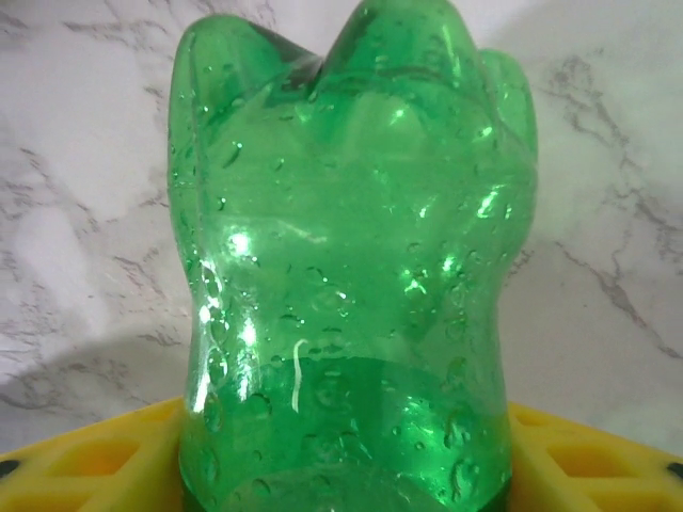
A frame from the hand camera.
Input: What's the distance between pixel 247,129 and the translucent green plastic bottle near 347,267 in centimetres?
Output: 2.6 cm
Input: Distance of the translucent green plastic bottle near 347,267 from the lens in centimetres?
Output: 6.3 cm
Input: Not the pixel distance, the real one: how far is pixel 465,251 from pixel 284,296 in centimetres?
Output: 3.0 cm
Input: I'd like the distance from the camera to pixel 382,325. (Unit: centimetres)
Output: 6.4 cm
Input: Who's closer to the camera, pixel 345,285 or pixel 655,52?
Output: Pixel 345,285
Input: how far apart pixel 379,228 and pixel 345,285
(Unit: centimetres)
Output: 1.0 cm
